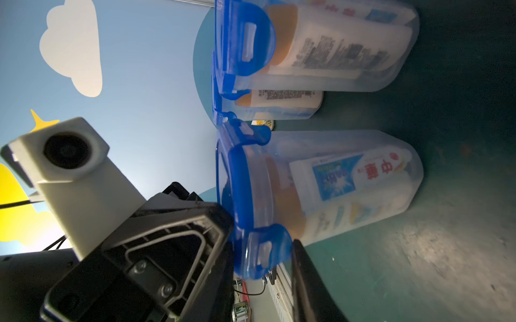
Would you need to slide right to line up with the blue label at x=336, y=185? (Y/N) Y
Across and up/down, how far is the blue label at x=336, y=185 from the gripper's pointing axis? 4.6 centimeters to the right / 2.2 centimeters up
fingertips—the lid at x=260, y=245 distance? roughly 1.2 centimeters
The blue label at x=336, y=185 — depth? roughly 10.9 centimeters
